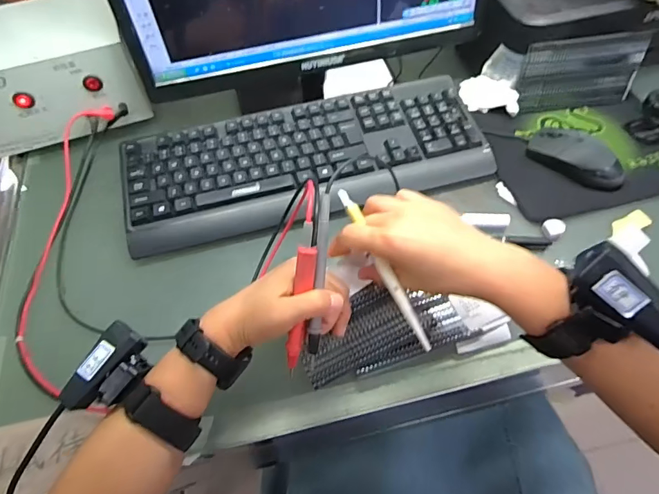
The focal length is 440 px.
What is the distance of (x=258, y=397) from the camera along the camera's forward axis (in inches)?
16.21

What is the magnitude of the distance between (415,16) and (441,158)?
0.604 feet

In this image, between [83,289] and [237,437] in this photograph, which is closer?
[237,437]

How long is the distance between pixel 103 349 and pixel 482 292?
29.6 centimetres

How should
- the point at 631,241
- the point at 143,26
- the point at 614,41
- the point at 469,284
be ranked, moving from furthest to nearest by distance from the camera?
the point at 614,41 → the point at 143,26 → the point at 631,241 → the point at 469,284

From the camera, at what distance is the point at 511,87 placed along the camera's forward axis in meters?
0.58

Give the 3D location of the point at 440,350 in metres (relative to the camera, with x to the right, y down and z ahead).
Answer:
(0.107, 0.099, 0.418)

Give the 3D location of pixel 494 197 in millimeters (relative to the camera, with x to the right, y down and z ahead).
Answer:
(199, -60, 526)

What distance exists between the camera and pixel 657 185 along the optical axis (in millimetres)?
531

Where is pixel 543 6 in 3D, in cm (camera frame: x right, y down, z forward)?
(26.3, -29.6, 53.5)

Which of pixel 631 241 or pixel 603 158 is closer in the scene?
pixel 631 241

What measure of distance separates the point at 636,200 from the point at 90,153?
0.68 metres

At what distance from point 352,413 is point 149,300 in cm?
30.8

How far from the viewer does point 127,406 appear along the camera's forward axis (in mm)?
335

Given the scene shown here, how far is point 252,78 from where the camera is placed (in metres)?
0.61

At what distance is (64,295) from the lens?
19.15 inches

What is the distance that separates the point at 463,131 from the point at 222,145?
29.6 centimetres

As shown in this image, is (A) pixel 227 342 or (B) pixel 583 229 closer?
(A) pixel 227 342

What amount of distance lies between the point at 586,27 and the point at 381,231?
1.386ft

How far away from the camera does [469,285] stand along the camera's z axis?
1.055 feet

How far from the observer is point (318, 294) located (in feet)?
1.11

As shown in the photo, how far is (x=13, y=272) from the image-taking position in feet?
1.57

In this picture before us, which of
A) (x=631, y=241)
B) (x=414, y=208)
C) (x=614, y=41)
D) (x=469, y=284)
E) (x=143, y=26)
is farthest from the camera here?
(x=614, y=41)
